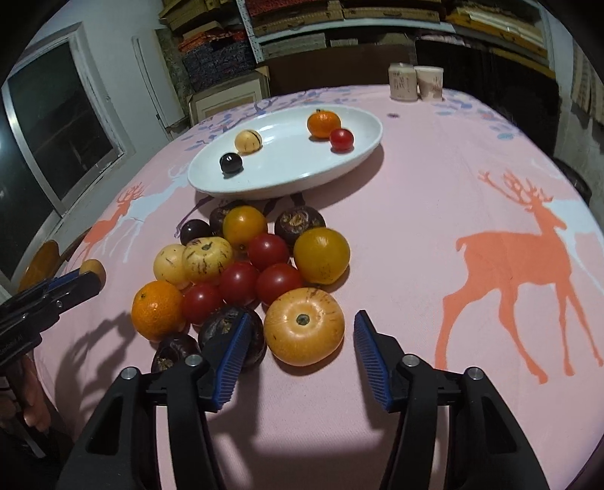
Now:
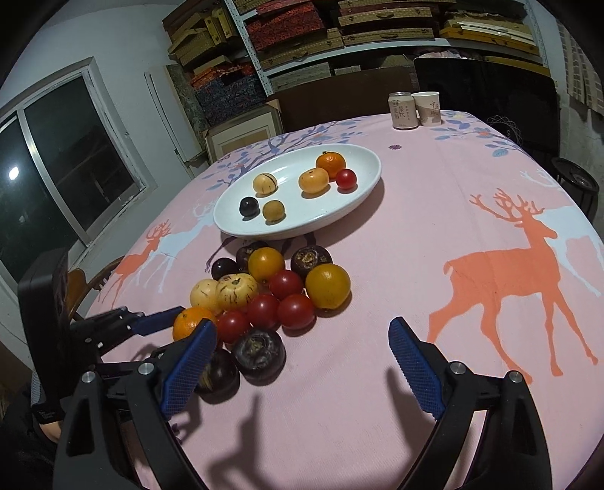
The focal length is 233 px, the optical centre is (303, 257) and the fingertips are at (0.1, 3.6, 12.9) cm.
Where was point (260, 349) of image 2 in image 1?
[230, 330]
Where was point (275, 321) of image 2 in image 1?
[253, 297]
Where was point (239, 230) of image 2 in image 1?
[216, 188]
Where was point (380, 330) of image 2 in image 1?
[385, 313]
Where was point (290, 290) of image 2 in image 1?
[273, 259]
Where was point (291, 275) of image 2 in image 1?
[275, 240]
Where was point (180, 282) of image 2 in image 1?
[146, 250]
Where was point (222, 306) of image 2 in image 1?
[189, 277]
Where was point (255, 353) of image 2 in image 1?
[225, 336]
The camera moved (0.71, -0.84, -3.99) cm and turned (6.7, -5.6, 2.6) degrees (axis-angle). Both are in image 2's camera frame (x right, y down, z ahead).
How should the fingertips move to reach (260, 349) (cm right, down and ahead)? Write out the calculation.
In image 1: (230, 330)
Lens distortion: too large to triangulate
Estimated depth ≈ 16.4 cm
Right of the camera ≈ -3.3 cm
Down from the camera ≈ 7.0 cm
Offset = (right, down, depth) − fingertips = (-3.3, 7.0, 16.4) − (0.1, 3.6, 12.9) = (-3.4, 3.4, 3.5) cm
Between the fingers? no
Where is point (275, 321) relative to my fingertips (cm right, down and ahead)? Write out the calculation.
In image 1: (253, 297)
Lens distortion: small
With the camera's turn undone = (253, 297) rotated by (-6.7, 5.6, -2.6) degrees = (278, 327)
Disparity in y = 327 − 321 = 6 px, too small to triangulate
Estimated depth ≈ 18.9 cm
Right of the camera ≈ -2.4 cm
Down from the camera ≈ 5.4 cm
Offset = (right, down, depth) − fingertips = (-2.4, 5.4, 18.9) − (0.1, 3.6, 12.9) = (-2.5, 1.8, 6.0) cm
Between the fingers? no
